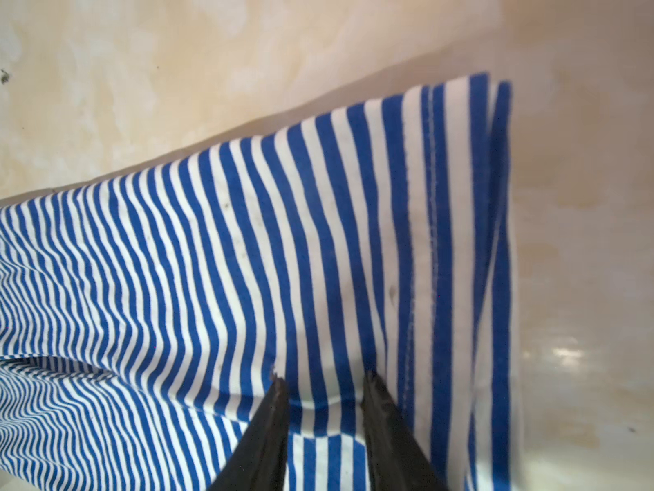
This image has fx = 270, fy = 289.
camera range to the cloth at x=241, y=255	10.1 centimeters.
camera range to the spot at x=335, y=322	9.1 centimeters.
camera range to the spot at x=633, y=84	5.8 centimeters.
camera range to the spot at x=457, y=61	6.8 centimeters.
camera range to the spot at x=406, y=468	6.2 centimeters.
